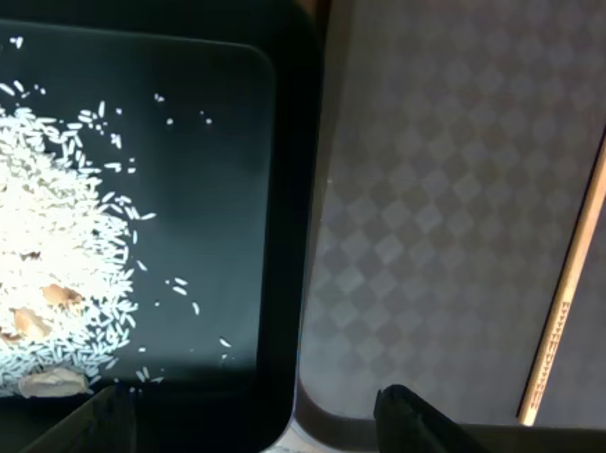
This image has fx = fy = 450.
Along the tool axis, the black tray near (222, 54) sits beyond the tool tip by 14 centimetres.
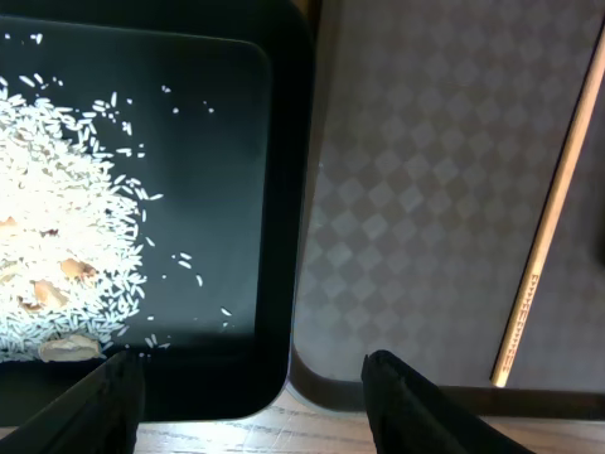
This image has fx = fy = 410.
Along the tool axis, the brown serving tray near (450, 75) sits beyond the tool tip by 16 centimetres.
